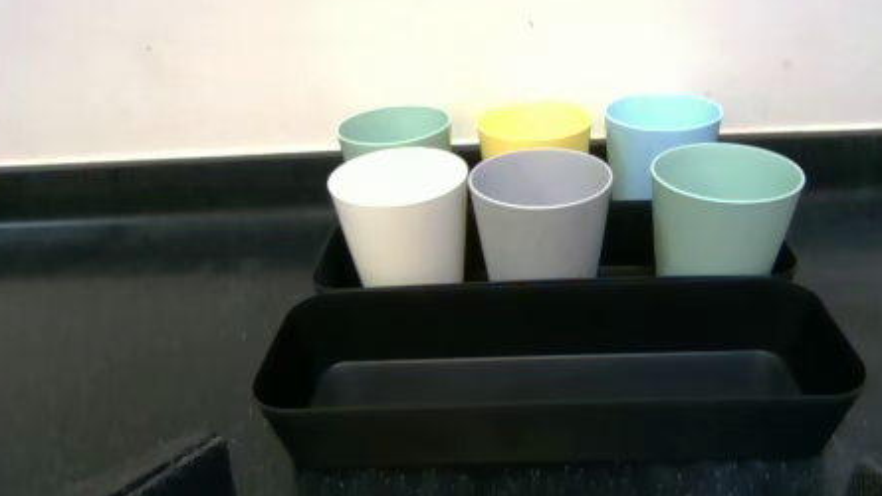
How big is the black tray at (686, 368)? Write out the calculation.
Physical size ≈ 25.9 cm
Edges: (258, 377), (862, 366)
Apparent size = sqrt((862 - 258)^2 + (377 - 366)^2) = 604 px
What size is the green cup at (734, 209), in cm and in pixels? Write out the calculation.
Physical size ≈ 6.6 cm
Edges: (655, 209), (793, 209)
Apparent size = 793 - 655 = 138 px
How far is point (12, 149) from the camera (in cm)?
50.2
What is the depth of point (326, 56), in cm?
45.7
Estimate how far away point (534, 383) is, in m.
0.325
